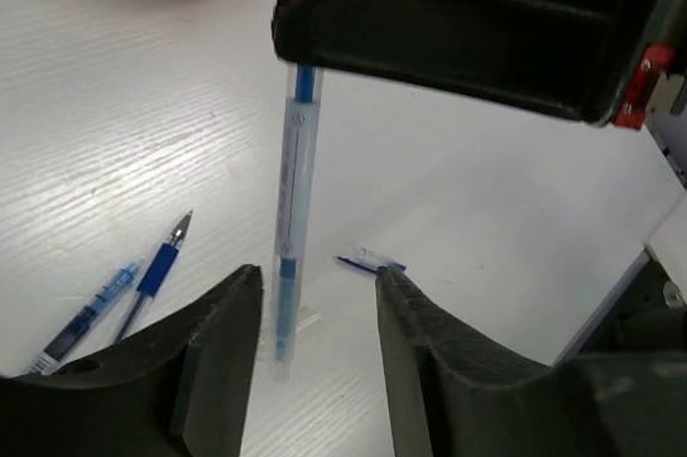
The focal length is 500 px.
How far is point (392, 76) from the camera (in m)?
0.128
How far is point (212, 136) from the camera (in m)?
0.304
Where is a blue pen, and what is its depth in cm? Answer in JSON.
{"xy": [52, 357], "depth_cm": 23.0}
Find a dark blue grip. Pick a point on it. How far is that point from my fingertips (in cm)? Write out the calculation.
Where the fingertips would meet: at (316, 274), depth ≈ 14.9 cm
Dark blue grip: at (164, 258), depth ≈ 26.7 cm
Ahead = object depth - fingertip depth = 26.7 - 14.9 = 11.8 cm
Right of the fingertips ≈ -8.6 cm
Down from the fingertips ≈ 0.4 cm
Straight-line distance = sqrt(ahead^2 + right^2 + down^2) = sqrt(11.8^2 + (-8.6)^2 + 0.4^2) = 14.6 cm
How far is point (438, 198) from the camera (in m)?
0.374
